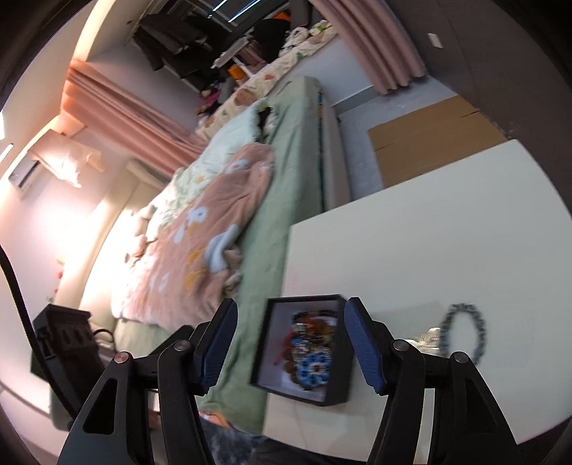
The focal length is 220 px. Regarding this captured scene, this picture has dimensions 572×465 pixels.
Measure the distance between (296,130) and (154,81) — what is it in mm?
2100

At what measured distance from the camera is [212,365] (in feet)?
0.249

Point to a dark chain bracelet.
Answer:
(463,331)

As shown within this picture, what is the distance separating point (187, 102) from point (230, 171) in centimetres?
198.1

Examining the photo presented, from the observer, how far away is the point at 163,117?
4.905ft

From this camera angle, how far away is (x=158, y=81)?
4.982ft

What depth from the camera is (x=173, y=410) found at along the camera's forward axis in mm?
45

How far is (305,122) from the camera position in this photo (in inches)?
28.92

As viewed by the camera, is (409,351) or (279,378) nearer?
(409,351)

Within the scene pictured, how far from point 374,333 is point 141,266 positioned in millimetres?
1505

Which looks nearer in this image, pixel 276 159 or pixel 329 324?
pixel 329 324

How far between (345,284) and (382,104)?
1.467m

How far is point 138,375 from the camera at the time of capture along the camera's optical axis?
0.192ft

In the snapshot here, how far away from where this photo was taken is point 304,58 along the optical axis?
43.70 inches

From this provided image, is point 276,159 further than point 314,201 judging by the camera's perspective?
Yes

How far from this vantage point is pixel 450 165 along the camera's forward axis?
0.238 m

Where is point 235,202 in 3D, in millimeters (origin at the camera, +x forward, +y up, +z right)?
(579, 120, -146)

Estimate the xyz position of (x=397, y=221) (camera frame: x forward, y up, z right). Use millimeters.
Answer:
(270, 35, 146)
